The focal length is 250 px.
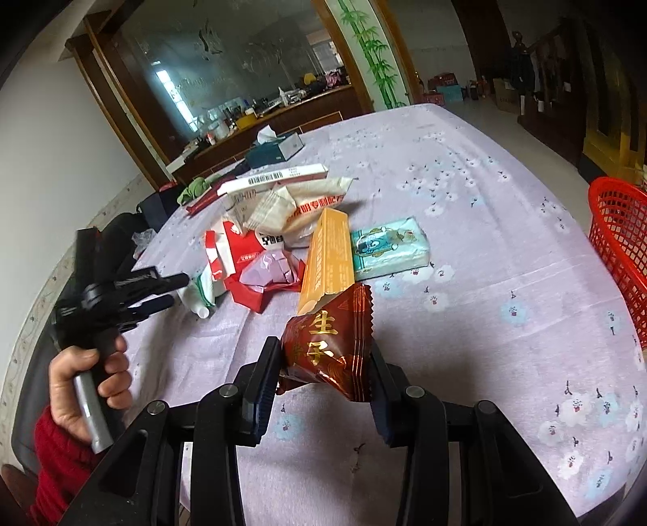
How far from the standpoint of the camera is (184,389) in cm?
21.0

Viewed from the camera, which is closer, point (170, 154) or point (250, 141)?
point (250, 141)

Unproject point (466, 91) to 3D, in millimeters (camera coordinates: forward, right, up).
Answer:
(2614, 2393, 3048)

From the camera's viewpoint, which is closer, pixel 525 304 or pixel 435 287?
pixel 525 304

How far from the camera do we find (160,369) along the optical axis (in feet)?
0.812

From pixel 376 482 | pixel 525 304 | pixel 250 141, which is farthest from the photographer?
pixel 250 141

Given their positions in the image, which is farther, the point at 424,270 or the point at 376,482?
the point at 424,270

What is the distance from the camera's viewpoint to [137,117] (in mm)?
992

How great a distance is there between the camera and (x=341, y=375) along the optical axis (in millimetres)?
93

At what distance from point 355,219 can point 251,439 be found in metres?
0.263

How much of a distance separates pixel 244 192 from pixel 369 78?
3.861ft

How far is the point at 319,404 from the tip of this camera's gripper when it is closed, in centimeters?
5.9

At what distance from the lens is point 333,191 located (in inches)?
9.85

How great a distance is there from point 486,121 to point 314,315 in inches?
129.92

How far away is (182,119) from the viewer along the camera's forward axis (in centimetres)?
126.9

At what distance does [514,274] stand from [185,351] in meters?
0.339

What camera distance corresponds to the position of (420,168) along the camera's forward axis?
0.312 metres

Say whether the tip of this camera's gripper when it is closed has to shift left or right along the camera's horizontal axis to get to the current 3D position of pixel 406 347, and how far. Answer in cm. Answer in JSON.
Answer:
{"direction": "right", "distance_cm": 6.0}

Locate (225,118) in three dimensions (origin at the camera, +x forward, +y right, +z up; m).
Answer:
(1.111, -0.523, 0.902)

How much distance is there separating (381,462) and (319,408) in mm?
59

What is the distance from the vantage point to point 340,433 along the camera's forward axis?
0.449ft

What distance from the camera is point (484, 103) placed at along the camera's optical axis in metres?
2.415

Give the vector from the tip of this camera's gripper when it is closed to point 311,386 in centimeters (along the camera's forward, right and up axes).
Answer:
(4.2, -0.7, -4.2)

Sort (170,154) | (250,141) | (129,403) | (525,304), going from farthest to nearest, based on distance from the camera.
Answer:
(170,154) > (250,141) > (129,403) > (525,304)

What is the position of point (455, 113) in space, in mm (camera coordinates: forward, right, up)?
(2381, 1821, 2208)

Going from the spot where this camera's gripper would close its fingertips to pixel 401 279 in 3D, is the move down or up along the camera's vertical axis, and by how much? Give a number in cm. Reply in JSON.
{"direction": "up", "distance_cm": 3.6}

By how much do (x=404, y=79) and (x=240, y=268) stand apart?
122.7 centimetres
